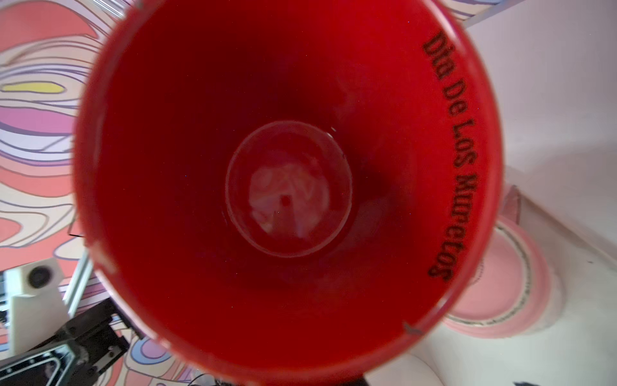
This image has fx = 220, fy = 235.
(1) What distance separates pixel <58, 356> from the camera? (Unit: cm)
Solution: Approximately 18 centimetres.
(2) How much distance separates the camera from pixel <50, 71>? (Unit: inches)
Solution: I'd say 20 inches.
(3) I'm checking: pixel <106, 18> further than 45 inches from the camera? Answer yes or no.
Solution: No
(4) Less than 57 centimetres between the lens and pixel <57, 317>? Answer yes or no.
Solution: Yes
